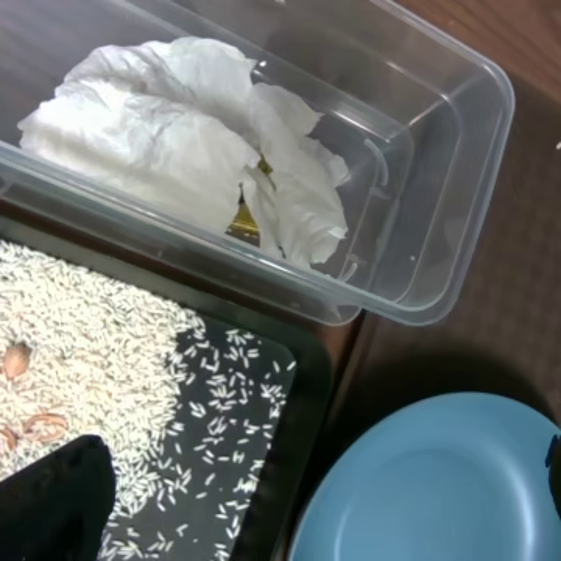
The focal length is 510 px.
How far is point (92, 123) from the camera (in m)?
0.212
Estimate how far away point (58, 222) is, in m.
0.264
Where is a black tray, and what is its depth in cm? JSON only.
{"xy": [264, 521], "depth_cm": 28.7}
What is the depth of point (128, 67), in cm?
24.5
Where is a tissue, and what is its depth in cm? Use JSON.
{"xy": [159, 122], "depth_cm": 22.1}
